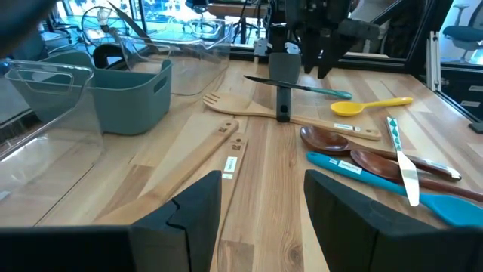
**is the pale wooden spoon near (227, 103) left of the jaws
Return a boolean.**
true

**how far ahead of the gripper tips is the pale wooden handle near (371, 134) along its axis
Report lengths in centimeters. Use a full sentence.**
Along the tool axis, the pale wooden handle near (371, 134) sits beyond the tool tip by 26.5 cm.

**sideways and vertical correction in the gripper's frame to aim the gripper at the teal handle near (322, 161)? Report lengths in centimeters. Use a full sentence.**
Aligning the claw with the teal handle near (322, 161) in the tool frame takes 9.2 cm to the right and 8.0 cm down.

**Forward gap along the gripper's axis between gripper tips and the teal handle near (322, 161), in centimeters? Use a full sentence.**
Along the gripper's pointing direction, the teal handle near (322, 161) lies ahead of the fingertips by 19.1 cm.

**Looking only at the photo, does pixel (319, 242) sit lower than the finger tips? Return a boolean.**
True.

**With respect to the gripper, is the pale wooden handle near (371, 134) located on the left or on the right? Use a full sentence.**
To line up with the pale wooden handle near (371, 134), the gripper must shift right.

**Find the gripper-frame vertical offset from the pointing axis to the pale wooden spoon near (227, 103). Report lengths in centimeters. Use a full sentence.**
The gripper's vertical error to the pale wooden spoon near (227, 103), expressed in its own frame, is 3.9 cm down.

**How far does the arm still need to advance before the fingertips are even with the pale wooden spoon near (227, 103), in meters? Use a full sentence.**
The fingertips would come level with the pale wooden spoon near (227, 103) after a forward move of 0.359 m.

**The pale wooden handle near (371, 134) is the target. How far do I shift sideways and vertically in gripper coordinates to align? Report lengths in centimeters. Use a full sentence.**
In the gripper's own frame, pointing the fingers straight at the pale wooden handle near (371, 134) calls for a shift of 19.1 cm to the right and 6.9 cm down.

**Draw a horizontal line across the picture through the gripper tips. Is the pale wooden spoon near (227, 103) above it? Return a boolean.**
True.

